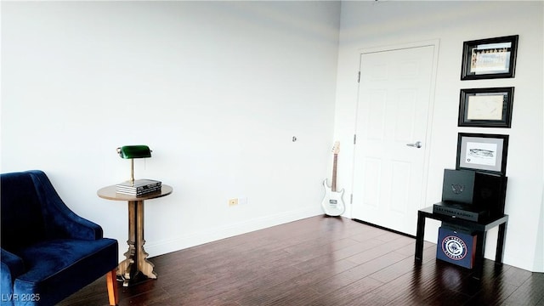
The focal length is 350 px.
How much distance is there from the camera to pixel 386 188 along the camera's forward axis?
13.8ft

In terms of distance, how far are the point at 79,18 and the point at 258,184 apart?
2.31 metres

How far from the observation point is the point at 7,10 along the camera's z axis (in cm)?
228

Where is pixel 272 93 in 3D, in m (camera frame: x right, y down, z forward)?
(0.00, -0.68, 3.97)

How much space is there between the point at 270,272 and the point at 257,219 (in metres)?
1.11

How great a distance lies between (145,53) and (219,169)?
4.24 ft

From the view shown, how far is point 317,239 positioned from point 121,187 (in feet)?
6.91

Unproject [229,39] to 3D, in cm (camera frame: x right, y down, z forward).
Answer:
(-43, -113, 349)

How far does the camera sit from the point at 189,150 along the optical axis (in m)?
3.29

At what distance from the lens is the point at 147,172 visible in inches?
119

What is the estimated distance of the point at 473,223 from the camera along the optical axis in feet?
9.62

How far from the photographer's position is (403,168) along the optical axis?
4020 mm

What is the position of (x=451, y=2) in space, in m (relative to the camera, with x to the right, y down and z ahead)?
(1.85, -1.55, 3.60)

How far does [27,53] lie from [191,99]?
129cm

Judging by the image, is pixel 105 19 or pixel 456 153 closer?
pixel 105 19

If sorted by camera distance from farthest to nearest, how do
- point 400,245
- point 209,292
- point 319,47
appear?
point 319,47, point 400,245, point 209,292

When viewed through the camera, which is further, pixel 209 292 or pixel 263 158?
pixel 263 158

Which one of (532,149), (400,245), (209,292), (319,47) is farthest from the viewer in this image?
(319,47)

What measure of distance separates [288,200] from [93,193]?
7.43ft

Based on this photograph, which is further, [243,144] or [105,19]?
[243,144]

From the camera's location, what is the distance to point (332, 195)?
15.2ft

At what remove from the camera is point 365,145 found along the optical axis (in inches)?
172

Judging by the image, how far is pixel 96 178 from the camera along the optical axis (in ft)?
9.05
